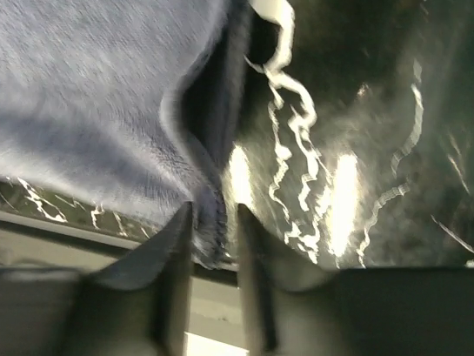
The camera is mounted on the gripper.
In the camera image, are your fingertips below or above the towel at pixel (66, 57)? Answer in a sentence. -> The fingertips appear below the towel at pixel (66, 57) in the camera image.
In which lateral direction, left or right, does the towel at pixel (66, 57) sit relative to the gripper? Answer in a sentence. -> The towel at pixel (66, 57) is positioned to the gripper's left.
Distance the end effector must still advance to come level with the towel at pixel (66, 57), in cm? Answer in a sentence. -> Moving straight along its axis, the tool tip reaches the level of the towel at pixel (66, 57) after 5.7 cm.
